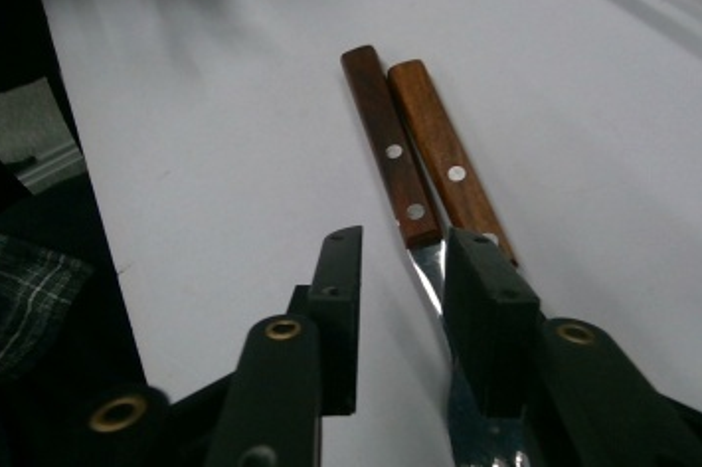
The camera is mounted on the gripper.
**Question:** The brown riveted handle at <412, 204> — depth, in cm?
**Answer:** 14.3cm

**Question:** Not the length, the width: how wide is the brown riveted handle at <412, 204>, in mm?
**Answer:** 13mm

